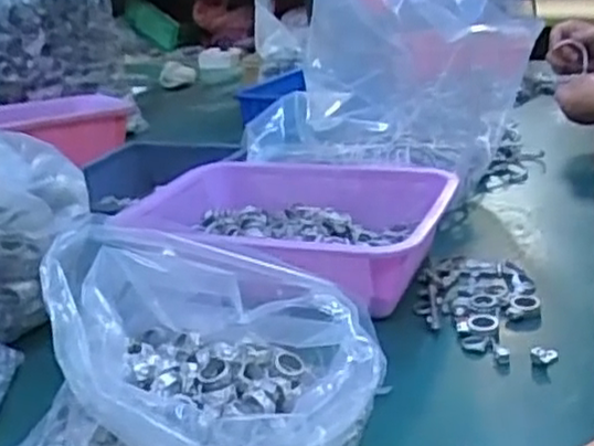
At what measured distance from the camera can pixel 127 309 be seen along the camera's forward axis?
60.2 centimetres

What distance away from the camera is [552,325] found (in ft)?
2.012

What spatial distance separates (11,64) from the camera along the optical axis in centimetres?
127.9

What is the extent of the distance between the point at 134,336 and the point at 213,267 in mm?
102

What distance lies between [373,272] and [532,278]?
0.168m

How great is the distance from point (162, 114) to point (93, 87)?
0.161 metres

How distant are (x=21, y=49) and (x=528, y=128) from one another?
2.635 ft

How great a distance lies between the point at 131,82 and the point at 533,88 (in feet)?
2.665

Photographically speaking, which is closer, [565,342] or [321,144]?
[565,342]

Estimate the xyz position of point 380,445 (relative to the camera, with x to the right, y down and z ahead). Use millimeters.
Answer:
(56, 149, 517)

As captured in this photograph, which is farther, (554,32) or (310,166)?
(554,32)

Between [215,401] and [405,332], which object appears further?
[405,332]

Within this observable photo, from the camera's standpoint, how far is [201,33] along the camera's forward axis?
2.883 metres

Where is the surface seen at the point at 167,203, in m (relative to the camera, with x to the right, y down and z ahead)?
(-0.130, -0.020, 0.793)

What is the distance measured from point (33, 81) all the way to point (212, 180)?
0.578 meters

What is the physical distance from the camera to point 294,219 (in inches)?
31.56

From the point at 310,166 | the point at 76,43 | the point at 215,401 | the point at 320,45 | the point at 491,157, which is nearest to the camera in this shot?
the point at 215,401

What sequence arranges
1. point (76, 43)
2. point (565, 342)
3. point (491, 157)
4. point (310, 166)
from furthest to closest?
point (76, 43)
point (491, 157)
point (310, 166)
point (565, 342)

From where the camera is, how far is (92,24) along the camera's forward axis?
1324mm

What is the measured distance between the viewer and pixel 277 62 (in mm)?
1425

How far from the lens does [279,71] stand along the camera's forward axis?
141.2cm

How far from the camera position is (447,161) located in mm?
867

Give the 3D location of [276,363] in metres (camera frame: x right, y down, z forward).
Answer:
(-0.013, 0.094, 0.517)
